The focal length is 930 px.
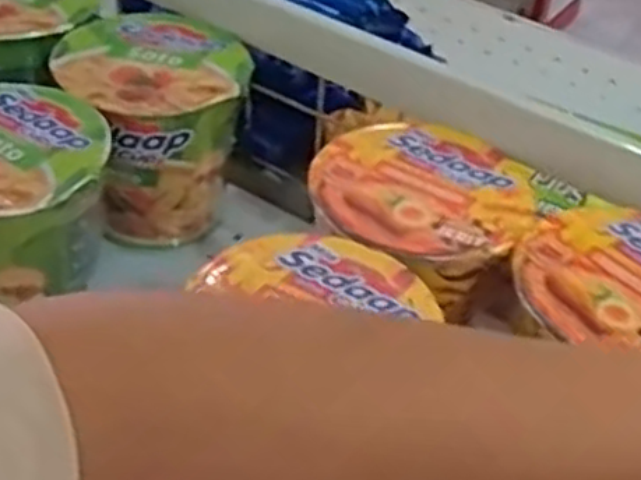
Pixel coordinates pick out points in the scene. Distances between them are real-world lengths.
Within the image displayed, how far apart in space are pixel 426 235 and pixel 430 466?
17.1 centimetres

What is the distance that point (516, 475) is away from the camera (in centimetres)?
27.7

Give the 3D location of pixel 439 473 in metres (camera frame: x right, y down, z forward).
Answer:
(0.035, 0.070, 0.276)

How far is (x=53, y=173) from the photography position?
1.431 ft

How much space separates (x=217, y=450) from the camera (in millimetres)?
262

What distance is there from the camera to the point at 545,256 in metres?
0.42

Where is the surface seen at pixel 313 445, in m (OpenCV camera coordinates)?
(-0.002, 0.060, 0.268)

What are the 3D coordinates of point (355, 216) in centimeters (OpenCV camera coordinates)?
(1.6, -1.1, 43.7)

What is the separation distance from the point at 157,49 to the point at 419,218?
196 mm

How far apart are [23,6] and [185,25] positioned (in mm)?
97

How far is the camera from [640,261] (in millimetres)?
428

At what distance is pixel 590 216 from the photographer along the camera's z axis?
0.45 meters

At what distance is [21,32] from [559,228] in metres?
0.32

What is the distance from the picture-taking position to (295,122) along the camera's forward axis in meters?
0.61

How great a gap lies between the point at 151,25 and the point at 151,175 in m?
0.10

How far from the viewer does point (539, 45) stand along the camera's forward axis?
2.542 feet

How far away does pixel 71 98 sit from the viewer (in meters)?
0.49
